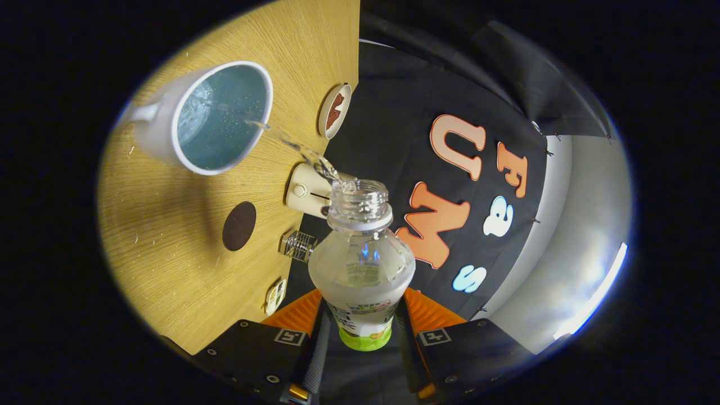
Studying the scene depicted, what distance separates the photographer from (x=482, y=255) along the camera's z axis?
80.9cm

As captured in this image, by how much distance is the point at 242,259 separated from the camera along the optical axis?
292 millimetres

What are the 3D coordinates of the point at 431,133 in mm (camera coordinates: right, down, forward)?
(299, -392, 726)

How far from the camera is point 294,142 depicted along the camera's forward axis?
377mm

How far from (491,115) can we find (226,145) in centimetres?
118.3

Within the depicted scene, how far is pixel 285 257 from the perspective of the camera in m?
0.600

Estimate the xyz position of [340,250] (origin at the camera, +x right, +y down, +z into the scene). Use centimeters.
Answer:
(-1.2, 2.4, 9.0)

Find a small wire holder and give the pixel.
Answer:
[299,245]

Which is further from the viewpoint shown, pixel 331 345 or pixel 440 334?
pixel 331 345

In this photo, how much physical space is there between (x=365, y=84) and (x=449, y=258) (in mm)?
1044

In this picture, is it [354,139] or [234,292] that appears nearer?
[234,292]

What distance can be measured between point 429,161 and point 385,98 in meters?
0.394

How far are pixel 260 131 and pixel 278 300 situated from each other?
667mm

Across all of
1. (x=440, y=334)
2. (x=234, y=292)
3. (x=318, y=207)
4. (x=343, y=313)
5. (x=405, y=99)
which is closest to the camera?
(x=440, y=334)

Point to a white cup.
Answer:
[208,115]

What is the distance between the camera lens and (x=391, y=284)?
8.5cm

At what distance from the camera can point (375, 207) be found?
0.083m

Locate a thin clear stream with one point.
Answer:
(292, 147)

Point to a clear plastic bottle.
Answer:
[361,265]

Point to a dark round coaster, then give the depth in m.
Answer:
[239, 225], 0.266 m

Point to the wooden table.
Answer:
(168, 236)

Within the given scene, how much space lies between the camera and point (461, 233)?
78.1cm

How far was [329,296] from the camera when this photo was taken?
9.1 cm
